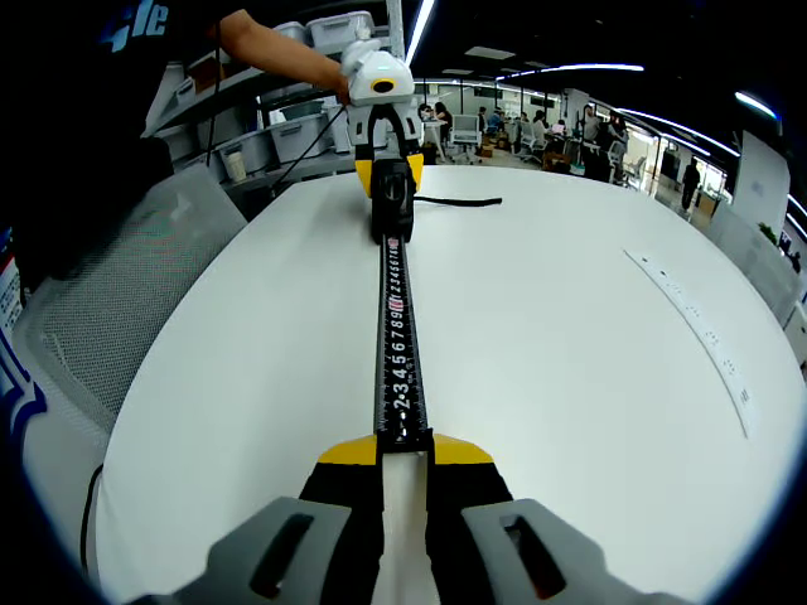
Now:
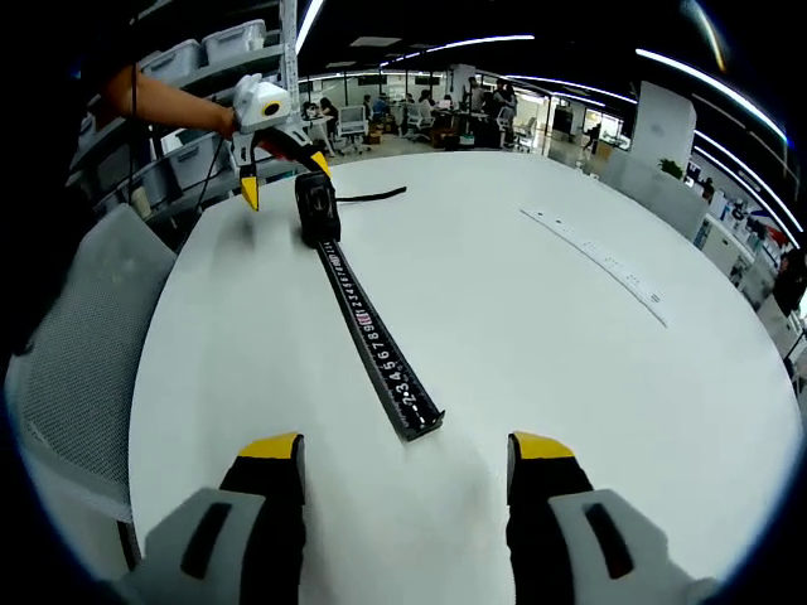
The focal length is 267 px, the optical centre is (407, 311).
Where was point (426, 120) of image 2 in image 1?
[539, 142]
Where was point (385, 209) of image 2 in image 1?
[475, 218]
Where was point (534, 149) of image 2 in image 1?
[641, 191]
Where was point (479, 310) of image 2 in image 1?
[548, 366]
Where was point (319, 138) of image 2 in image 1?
[432, 141]
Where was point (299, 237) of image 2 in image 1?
[368, 229]
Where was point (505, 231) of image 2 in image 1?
[602, 270]
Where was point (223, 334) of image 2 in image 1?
[254, 312]
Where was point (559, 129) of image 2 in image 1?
[666, 174]
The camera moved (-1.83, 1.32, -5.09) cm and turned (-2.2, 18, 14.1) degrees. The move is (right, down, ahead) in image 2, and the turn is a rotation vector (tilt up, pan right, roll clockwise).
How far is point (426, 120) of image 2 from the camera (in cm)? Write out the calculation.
In image 1: (539, 142)
Lens distortion: too large to triangulate
Depth ≈ 408.3 cm
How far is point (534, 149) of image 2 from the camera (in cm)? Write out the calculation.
In image 1: (641, 191)
Lens distortion: too large to triangulate
Depth ≈ 406.8 cm
